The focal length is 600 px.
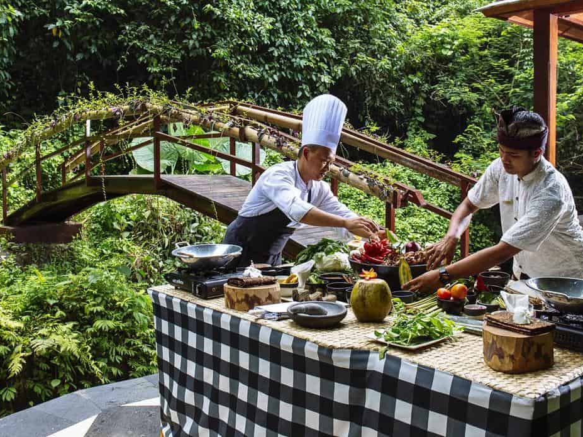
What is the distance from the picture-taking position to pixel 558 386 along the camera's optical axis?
175cm

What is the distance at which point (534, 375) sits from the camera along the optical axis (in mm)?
1839

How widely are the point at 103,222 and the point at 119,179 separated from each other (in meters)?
2.88

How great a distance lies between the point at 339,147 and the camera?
40.7 ft

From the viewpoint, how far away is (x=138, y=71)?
12524mm

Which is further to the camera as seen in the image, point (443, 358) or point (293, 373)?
point (293, 373)

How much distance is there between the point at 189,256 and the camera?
9.90 ft

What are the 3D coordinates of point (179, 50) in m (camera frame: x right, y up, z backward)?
(-2.23, 3.35, -12.10)

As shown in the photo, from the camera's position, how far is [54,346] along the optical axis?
5.83 m

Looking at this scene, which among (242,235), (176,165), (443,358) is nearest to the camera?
(443,358)

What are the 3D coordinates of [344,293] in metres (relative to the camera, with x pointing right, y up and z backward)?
(0.25, -0.35, -2.80)

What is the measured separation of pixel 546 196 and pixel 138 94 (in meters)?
10.8

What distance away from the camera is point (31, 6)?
11.7 metres

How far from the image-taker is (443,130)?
546 inches

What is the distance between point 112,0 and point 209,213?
737 centimetres

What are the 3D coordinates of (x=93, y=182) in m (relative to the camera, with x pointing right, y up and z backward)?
(-2.56, 0.46, -7.86)

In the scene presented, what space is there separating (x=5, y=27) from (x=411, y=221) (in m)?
8.43

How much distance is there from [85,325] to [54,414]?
2.43 m

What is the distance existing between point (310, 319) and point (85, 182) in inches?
245

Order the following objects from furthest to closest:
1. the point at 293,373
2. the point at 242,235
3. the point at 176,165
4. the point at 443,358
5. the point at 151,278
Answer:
the point at 176,165, the point at 151,278, the point at 242,235, the point at 293,373, the point at 443,358

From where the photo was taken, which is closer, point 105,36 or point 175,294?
point 175,294

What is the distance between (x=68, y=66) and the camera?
12.1 meters
